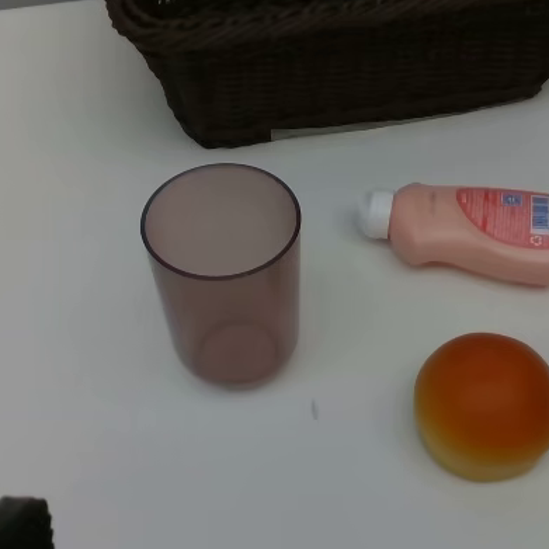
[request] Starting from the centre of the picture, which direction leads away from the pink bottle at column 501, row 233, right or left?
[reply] left
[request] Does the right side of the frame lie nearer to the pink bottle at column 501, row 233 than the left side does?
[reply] yes
